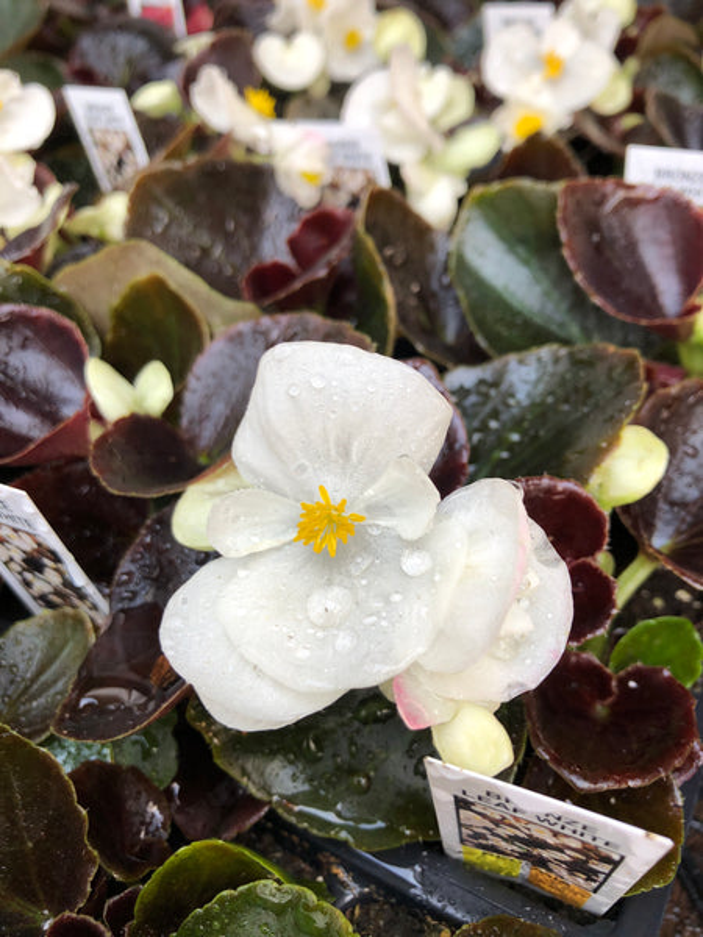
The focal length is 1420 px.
[INFO] depth reading for the white plastic plant tag at (541, 839): 158 millimetres
[INFO] sensor-to-white petal at (338, 609) distance: 146 millimetres
[INFO] Euclidean the white petal at (338, 609)–the yellow flower center at (325, 523): 9 millimetres
[INFO] range to the dark red leaf at (124, 817): 172 millimetres
